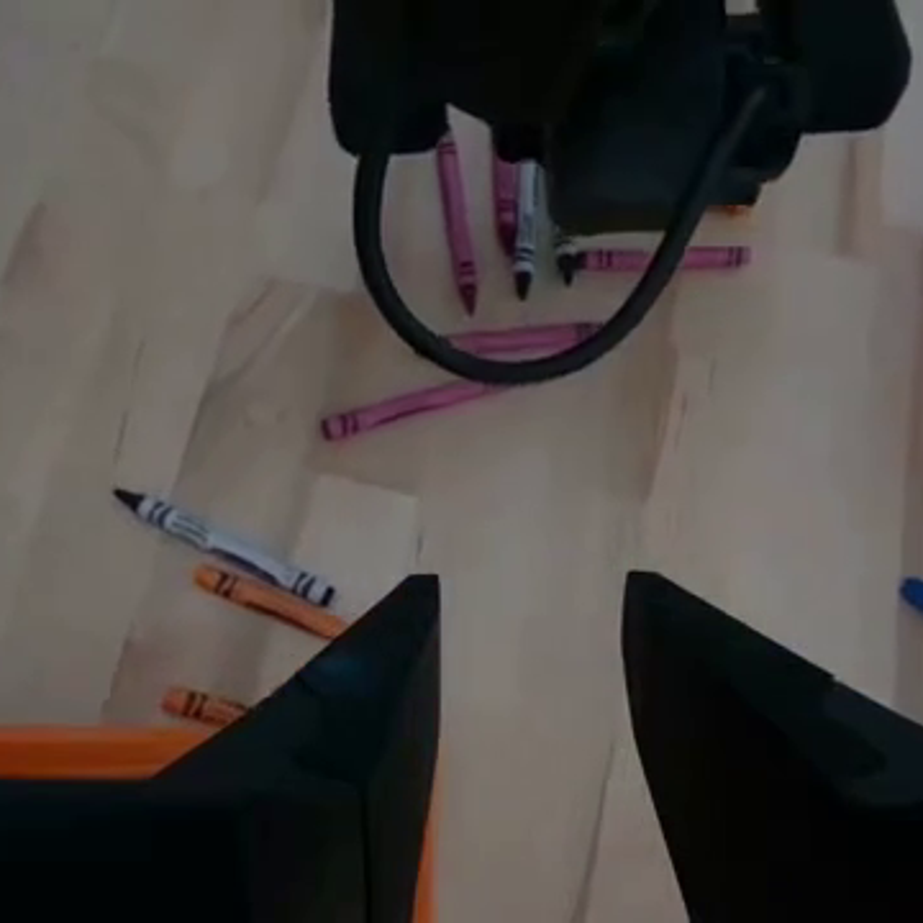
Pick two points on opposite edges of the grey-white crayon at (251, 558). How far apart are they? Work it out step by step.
Real size ≈ 9.3 cm
Endpoints: (113, 491), (332, 598)
Size in pixels = √((332 − 113)² + (598 − 491)²) = 244 px
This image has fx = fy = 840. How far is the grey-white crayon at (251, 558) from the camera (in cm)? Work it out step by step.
Depth = focal length × real size / size in pixels = 840 × 9.3 / 244 = 32.0 cm
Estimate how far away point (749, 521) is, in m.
0.344
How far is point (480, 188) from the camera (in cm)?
37.3
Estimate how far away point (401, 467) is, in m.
0.334
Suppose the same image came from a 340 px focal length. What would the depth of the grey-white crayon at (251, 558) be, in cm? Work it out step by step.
Depth = focal length × real size / size in pixels = 340 × 9.3 / 244 = 13.0 cm
